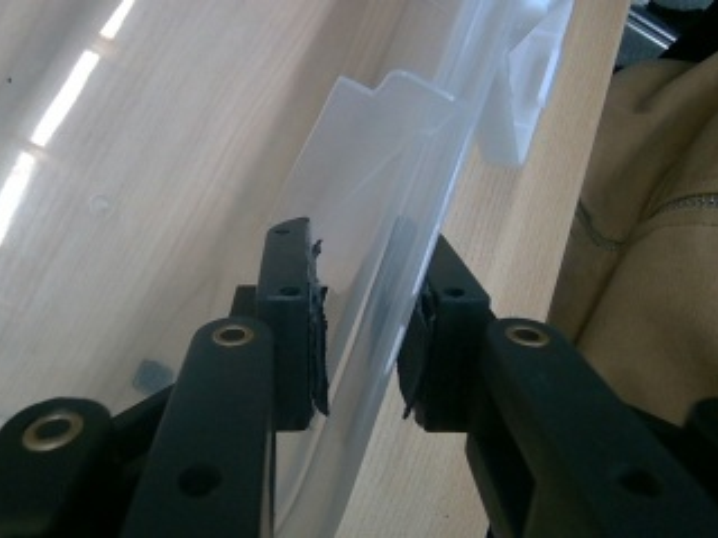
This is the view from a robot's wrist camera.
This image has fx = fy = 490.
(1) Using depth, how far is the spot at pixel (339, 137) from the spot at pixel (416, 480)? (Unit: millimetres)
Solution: I get 133 mm.
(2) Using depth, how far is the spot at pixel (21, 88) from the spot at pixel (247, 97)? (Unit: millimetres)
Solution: I get 77 mm.
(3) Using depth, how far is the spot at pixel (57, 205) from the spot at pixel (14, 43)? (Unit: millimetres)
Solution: I get 60 mm.
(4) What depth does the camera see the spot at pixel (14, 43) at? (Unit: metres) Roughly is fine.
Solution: Its depth is about 0.16 m.
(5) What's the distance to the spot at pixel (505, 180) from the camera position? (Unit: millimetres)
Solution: Close to 209 mm.
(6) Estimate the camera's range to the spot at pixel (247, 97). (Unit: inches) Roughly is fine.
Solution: Depth: 7 in.
